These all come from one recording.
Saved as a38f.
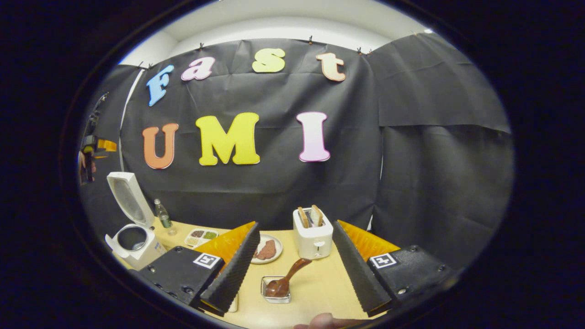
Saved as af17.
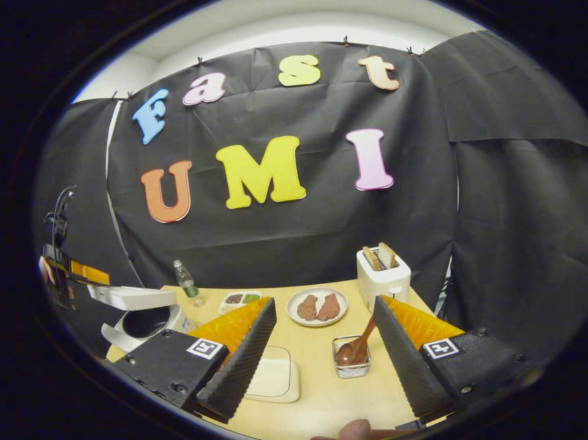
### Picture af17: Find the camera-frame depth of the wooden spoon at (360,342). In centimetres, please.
31.0 centimeters

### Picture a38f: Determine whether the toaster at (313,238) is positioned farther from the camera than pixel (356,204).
no

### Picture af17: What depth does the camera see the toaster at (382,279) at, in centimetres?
46.0 centimeters

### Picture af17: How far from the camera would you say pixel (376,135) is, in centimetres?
74.8 centimeters

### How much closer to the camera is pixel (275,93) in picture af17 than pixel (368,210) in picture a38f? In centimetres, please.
17.8 centimeters

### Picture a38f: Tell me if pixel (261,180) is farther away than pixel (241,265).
yes

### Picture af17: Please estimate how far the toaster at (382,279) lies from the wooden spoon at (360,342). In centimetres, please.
21.2 centimeters

